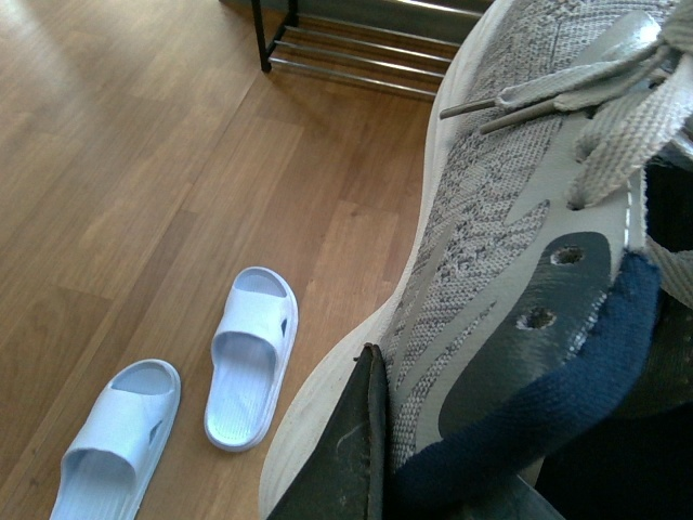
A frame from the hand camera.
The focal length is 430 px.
Say the depth of the surface at (274, 265). I need it in mm. 659
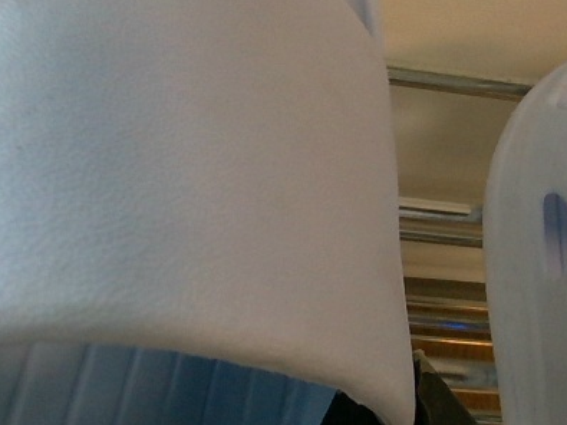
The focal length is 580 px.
Say the depth of the surface at (162, 162). I need it in mm. 62
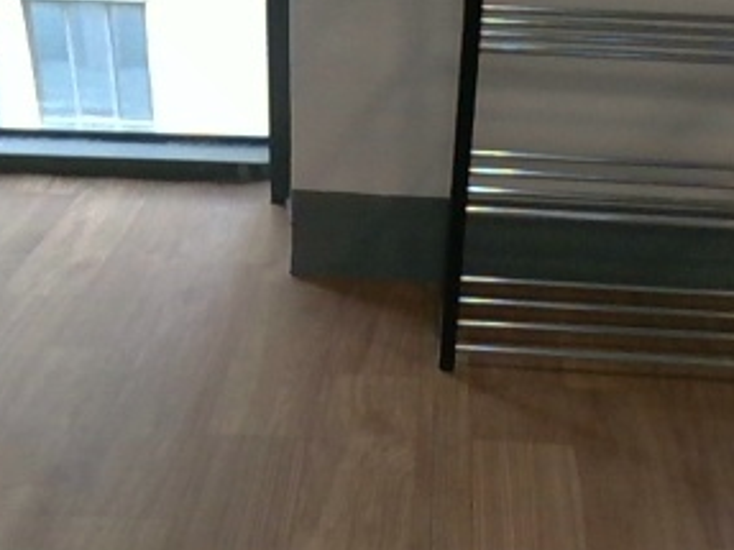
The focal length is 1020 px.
Say the depth of the surface at (479, 318). I need it in mm. 1271
